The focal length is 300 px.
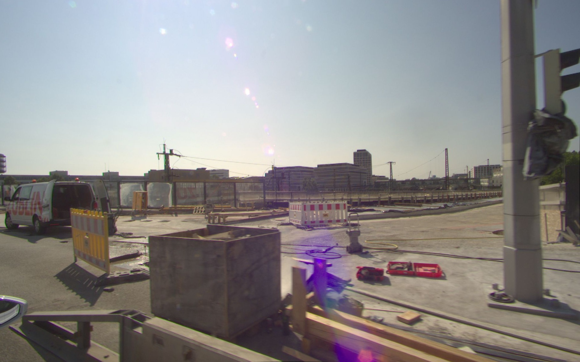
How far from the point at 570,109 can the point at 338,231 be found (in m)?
8.43

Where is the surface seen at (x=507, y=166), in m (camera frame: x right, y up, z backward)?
(3.02, 0.26, -4.12)

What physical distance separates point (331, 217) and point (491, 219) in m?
8.72

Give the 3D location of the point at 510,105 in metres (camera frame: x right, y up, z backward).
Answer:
(3.01, 1.07, -4.06)

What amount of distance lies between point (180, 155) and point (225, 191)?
1646 cm

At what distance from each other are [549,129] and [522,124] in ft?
1.14

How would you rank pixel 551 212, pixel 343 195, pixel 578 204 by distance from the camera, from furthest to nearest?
pixel 343 195
pixel 551 212
pixel 578 204

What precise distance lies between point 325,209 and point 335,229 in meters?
1.21

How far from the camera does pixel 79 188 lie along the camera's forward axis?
43.3 ft

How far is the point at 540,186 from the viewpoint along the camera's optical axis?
3925 mm

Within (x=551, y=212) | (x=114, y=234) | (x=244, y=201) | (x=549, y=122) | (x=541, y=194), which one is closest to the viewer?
(x=549, y=122)

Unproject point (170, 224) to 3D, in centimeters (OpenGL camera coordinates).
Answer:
(-597, -181, -1474)

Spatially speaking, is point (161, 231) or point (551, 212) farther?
point (161, 231)

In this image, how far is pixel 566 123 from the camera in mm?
3473

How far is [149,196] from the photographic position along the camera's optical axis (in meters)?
20.1

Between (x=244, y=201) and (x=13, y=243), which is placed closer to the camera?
(x=13, y=243)

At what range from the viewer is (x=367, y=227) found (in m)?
13.2

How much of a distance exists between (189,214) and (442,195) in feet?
85.0

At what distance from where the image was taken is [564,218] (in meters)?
8.62

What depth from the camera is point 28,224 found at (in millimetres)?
12310

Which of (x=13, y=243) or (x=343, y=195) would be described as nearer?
(x=13, y=243)

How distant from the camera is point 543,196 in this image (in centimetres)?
394

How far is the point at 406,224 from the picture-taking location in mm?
14297
